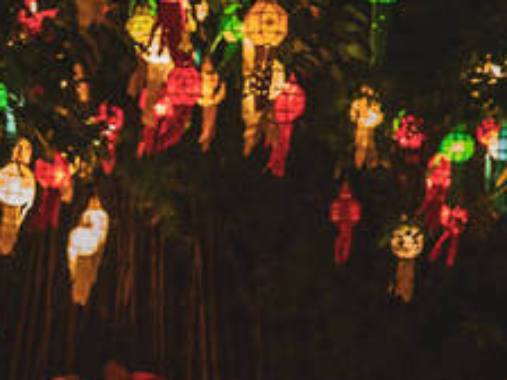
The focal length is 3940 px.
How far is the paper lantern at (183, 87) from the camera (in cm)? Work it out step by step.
Edges: (183, 66), (183, 107)
Real size ≈ 18.4 cm
Size in pixels = 107 - 66 = 41 px
Depth = focal length · real size / size in pixels = 3940 · 18.4 / 41 = 1768.2 cm
